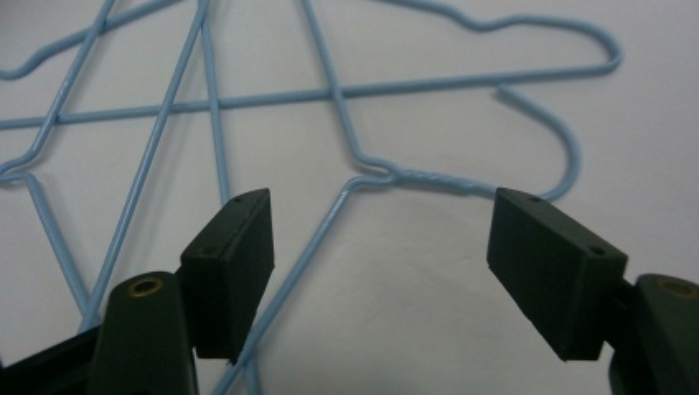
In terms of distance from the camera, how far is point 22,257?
0.566ft

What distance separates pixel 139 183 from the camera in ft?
0.59

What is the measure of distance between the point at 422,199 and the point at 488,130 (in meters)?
0.05

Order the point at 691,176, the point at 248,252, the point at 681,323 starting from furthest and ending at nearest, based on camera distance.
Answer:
the point at 691,176
the point at 248,252
the point at 681,323

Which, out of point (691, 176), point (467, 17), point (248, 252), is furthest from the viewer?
point (467, 17)

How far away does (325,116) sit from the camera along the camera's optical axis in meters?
0.18

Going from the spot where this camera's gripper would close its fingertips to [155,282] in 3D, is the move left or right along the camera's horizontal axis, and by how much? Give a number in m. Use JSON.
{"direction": "left", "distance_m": 0.045}

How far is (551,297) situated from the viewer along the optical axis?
0.08 meters

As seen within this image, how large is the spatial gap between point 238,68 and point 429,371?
18.0 centimetres

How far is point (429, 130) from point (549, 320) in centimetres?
11.6

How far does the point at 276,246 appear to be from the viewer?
16.3 centimetres

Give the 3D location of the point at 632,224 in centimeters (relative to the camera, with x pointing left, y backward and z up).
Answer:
(-11.9, -14.9, -1.2)

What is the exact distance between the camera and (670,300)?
61 mm

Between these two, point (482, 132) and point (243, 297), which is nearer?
point (243, 297)

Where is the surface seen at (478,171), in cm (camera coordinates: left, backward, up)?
(-6.0, -16.6, 1.2)

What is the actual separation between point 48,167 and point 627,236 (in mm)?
281

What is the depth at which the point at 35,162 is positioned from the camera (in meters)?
0.19

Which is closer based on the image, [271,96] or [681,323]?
[681,323]

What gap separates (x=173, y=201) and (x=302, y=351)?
95mm

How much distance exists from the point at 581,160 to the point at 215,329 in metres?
0.17

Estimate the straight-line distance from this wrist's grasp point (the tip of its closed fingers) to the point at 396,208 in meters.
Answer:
0.05

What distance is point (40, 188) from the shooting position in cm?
18.5

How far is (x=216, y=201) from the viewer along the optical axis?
17.4cm

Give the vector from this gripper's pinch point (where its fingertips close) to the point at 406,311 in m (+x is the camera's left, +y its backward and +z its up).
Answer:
(-0.015, -0.035, -0.041)

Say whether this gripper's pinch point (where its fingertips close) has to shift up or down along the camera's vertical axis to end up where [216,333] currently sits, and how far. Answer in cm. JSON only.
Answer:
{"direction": "down", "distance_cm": 2.1}

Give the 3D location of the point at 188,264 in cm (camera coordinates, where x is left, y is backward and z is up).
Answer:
(3.0, -6.7, -1.3)
